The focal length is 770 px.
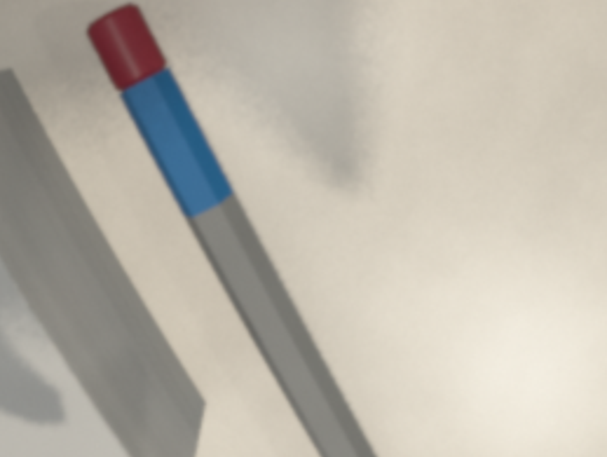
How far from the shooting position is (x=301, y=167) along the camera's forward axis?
147mm

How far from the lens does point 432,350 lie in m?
0.158

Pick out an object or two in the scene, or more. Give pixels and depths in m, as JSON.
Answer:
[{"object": "pencil", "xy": [244, 265], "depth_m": 0.142}]

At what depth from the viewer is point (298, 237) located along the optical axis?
15.1 cm

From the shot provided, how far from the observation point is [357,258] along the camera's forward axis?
152 millimetres

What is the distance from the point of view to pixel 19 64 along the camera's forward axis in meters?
0.140
